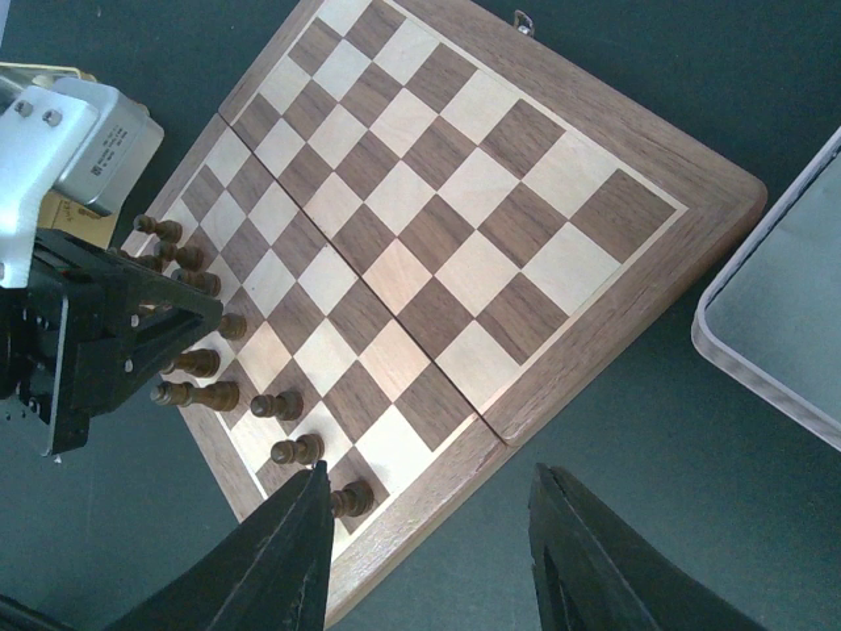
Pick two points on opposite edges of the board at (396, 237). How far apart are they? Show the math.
Physical size ≈ 28.4 cm
Edges: (193, 433), (574, 68)
Size in pixels = √((574 - 193)² + (433 - 68)²) = 528 px
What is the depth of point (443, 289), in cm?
24.5
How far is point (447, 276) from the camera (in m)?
0.245
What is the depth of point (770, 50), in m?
0.220
